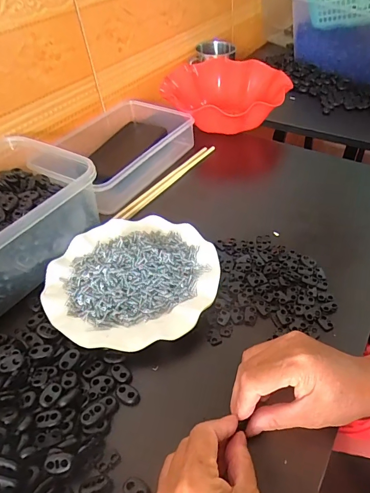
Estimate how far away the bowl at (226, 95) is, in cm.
67.8
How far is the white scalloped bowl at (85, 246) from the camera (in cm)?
39.9
